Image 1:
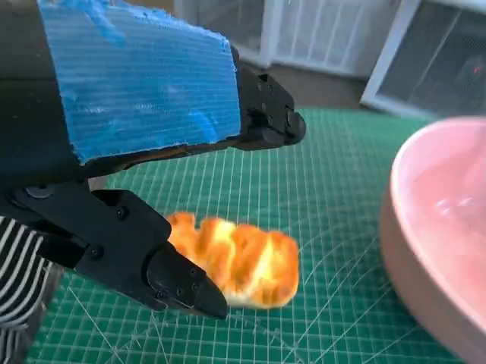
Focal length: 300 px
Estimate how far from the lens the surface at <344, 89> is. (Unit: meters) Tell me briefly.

It's 1.668 metres away.

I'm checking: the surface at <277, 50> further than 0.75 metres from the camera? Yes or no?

Yes.

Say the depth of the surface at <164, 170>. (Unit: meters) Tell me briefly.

Approximately 0.309 metres.

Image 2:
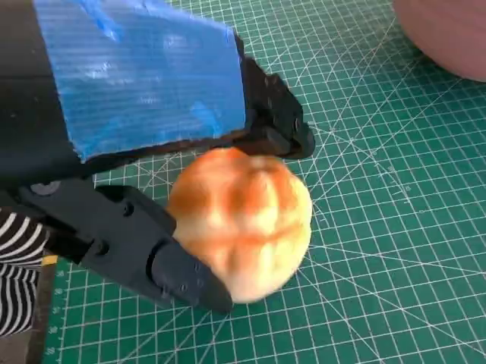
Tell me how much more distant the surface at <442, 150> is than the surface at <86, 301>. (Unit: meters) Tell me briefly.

The surface at <442, 150> sits 0.033 metres further back.

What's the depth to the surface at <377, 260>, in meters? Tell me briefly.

Close to 0.160 metres.

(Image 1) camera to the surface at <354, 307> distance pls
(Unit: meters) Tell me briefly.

Close to 0.232 metres.

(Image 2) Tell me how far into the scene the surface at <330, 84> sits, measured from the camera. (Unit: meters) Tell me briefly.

I'd say 0.226 metres.

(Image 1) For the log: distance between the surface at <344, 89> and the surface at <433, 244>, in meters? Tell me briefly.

Looks like 1.573 metres.

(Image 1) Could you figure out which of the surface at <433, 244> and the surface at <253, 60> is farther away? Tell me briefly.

The surface at <253, 60> is farther.

